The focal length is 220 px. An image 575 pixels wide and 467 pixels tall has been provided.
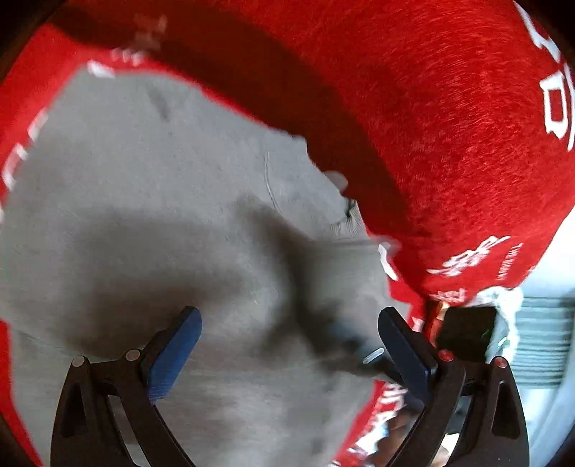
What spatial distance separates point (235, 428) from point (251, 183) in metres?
0.194

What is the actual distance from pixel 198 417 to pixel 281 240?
15.2 cm

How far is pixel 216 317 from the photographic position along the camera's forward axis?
0.132 meters

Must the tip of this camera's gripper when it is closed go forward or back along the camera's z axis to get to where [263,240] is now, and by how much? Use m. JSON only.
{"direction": "forward", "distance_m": 0.036}

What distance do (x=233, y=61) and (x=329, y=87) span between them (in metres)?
0.073

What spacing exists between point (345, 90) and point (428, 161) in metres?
0.114

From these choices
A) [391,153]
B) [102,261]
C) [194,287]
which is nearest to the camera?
[102,261]

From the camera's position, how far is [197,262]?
0.128m

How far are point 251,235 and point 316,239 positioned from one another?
2.95 inches

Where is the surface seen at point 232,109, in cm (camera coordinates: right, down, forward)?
(-4.6, -11.0, 15.5)

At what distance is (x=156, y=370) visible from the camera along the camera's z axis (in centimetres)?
6.0

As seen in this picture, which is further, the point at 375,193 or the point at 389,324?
the point at 375,193

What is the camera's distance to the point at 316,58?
0.106 meters

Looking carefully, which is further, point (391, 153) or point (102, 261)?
point (391, 153)

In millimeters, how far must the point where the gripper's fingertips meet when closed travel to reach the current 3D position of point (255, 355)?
58

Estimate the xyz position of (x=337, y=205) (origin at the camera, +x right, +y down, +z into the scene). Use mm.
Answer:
(60, -44, 258)

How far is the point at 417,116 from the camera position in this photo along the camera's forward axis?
5.30 inches

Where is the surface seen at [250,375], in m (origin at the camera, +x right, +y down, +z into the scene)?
(-0.028, 0.100, 0.142)

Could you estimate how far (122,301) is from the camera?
0.299ft

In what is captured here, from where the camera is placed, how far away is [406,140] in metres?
0.159

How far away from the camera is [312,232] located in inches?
8.27

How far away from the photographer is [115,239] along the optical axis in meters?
0.092

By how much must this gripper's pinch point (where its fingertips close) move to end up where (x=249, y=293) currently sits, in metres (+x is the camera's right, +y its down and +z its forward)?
(-0.026, 0.001, 0.022)

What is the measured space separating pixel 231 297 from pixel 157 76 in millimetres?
174

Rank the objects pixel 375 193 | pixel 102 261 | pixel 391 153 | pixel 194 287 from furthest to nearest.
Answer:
pixel 375 193 > pixel 391 153 > pixel 194 287 > pixel 102 261

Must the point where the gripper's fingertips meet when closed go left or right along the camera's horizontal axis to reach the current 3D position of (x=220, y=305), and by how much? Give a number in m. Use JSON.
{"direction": "left", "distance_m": 0.043}

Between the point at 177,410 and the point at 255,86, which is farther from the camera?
the point at 255,86
